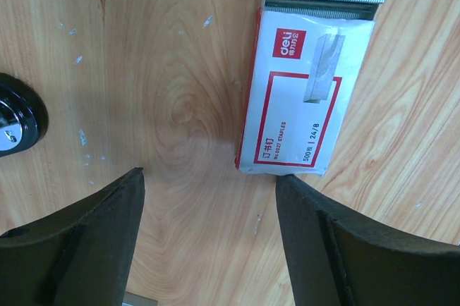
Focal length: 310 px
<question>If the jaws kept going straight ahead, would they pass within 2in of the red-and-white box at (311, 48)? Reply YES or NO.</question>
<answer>NO.</answer>
